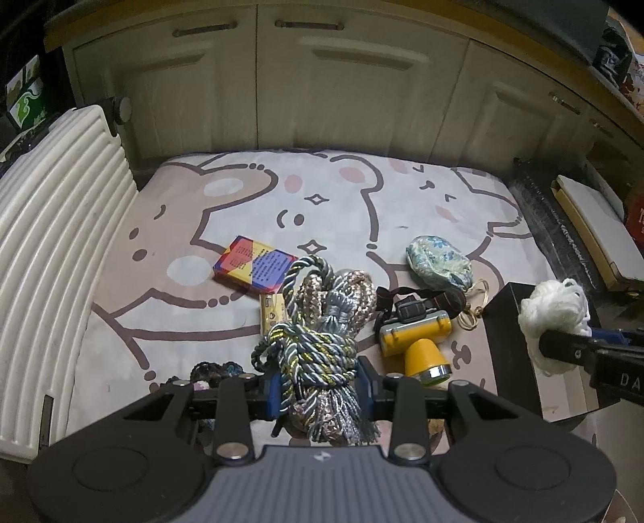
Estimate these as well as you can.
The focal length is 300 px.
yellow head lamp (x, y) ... <419, 338>
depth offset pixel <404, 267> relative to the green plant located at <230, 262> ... green plant not found
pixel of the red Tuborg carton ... can't see any red Tuborg carton
